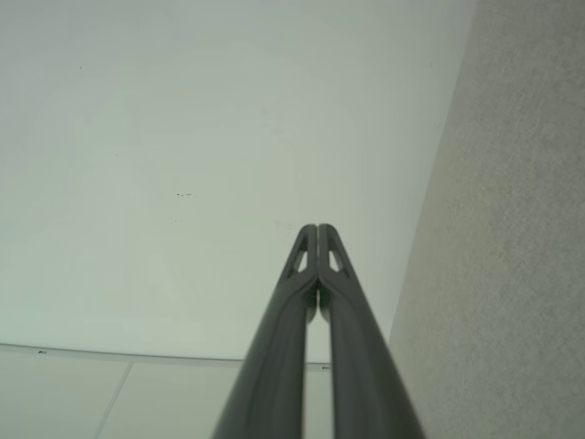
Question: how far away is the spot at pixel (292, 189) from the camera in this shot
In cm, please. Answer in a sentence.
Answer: Relative to the camera, the spot at pixel (292, 189) sits at a depth of 67.1 cm.

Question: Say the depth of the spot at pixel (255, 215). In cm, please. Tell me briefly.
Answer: The spot at pixel (255, 215) sits 68.8 cm from the camera.

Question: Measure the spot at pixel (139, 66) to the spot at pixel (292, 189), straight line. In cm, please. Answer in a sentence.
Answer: The vector from the spot at pixel (139, 66) to the spot at pixel (292, 189) has a length of 37.3 cm.

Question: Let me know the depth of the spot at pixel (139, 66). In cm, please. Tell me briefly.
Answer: The spot at pixel (139, 66) sits 55.9 cm from the camera.

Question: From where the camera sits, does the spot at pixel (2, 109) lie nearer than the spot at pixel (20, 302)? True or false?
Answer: true

